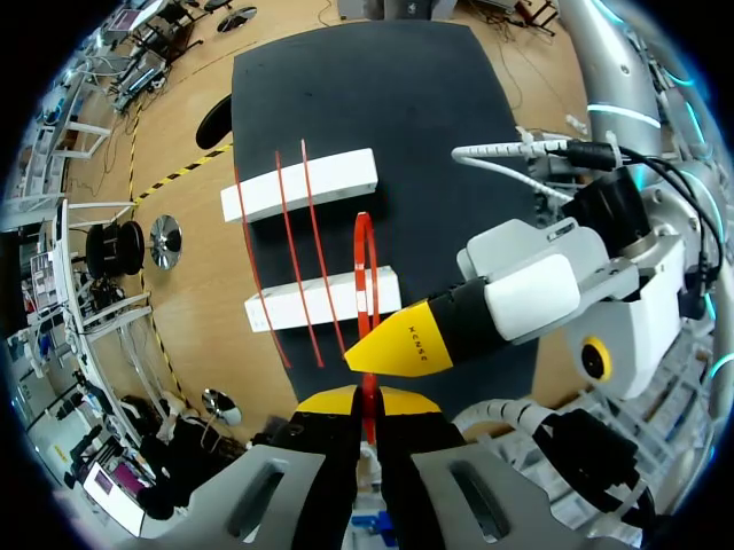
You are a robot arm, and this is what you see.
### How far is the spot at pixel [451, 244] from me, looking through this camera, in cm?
It's roughly 50.5 cm from the lens.

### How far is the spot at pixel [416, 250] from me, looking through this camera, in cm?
It's roughly 50.5 cm from the lens.

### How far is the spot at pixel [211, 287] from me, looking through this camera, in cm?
It's roughly 128.1 cm from the lens.

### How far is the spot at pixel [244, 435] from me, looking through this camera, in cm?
It's roughly 155.9 cm from the lens.

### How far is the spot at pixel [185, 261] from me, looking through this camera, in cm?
It's roughly 124.2 cm from the lens.

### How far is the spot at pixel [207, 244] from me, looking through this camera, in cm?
It's roughly 122.5 cm from the lens.

